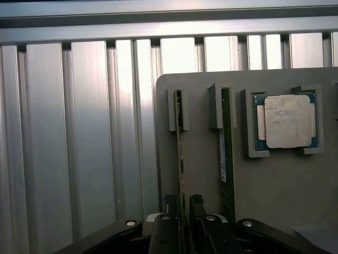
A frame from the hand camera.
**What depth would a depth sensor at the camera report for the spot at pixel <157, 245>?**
Depth: 7.9 cm.

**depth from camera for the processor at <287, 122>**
About 16.9 cm from the camera.

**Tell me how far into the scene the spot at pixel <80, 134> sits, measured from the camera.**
It's 18.6 cm away.

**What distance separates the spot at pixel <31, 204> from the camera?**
It's about 18.5 cm away.

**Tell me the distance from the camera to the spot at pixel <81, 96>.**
18.7 cm.

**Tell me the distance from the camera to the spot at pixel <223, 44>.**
It's about 19.0 cm away.

